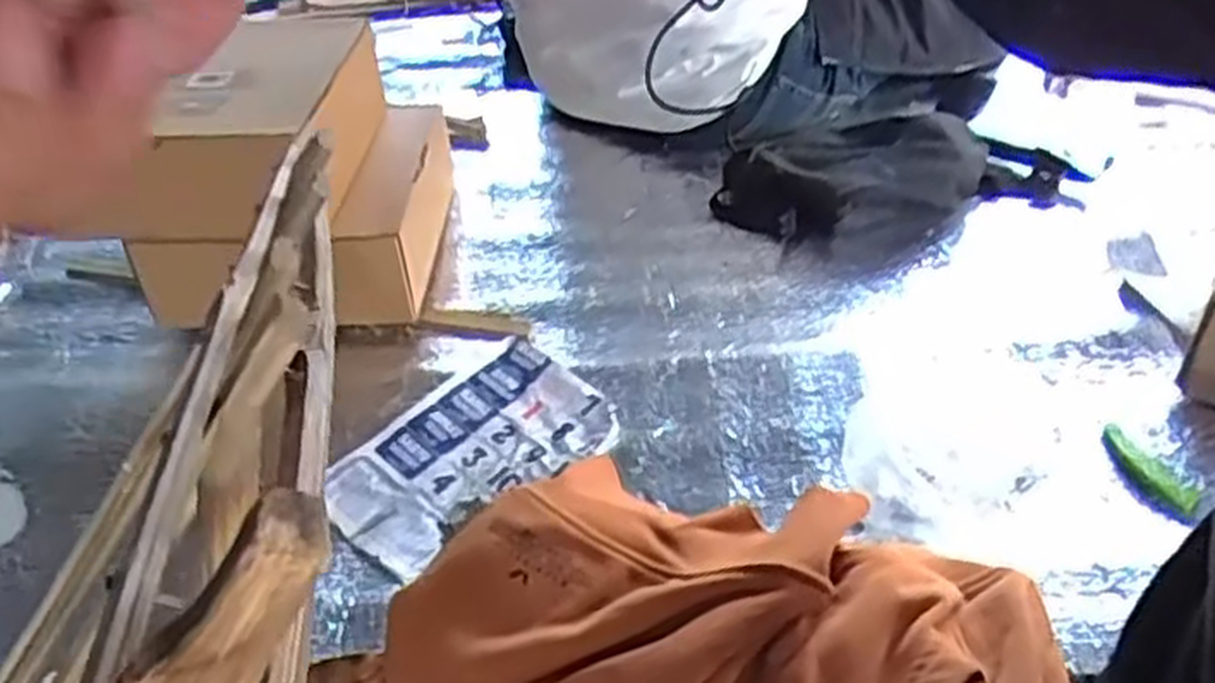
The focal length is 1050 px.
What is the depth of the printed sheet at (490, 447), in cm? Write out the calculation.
Edges: (342, 536), (581, 378)
True size ≈ 24.0 cm
Apparent size = √((581 - 342)² + (536 - 378)²) = 287 px
Depth = focal length · true size / apparent size = 1050 · 24.0 / 287 = 87.8 cm
